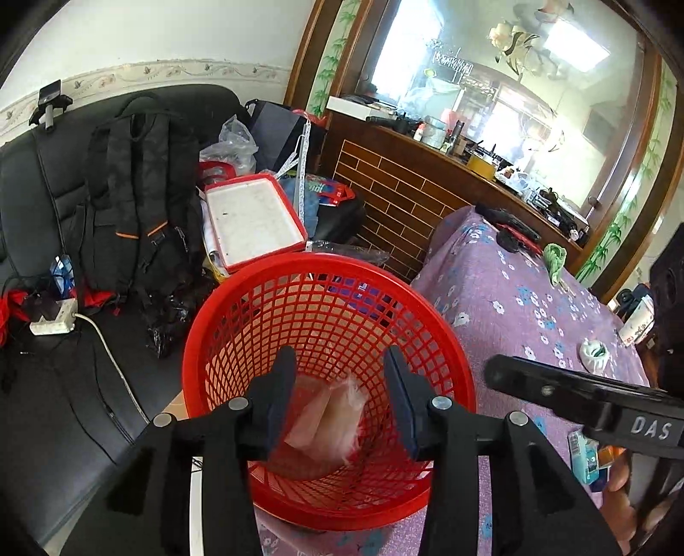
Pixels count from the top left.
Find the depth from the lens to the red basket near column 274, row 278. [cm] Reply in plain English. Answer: The camera sees the red basket near column 274, row 278 at a depth of 20.2 cm.
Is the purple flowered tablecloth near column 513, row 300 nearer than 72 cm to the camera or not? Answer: yes
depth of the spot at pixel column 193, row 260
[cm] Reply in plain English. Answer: Along the camera's viewing axis, the spot at pixel column 193, row 260 is 57.5 cm out.
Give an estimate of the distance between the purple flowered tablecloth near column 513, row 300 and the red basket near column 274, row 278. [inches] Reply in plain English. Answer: The straight-line distance between the purple flowered tablecloth near column 513, row 300 and the red basket near column 274, row 278 is 15.0 in.
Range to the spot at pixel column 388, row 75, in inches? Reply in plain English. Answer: The depth of the spot at pixel column 388, row 75 is 36.3 in.
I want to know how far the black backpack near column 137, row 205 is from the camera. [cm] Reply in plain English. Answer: The camera sees the black backpack near column 137, row 205 at a depth of 45.0 cm.
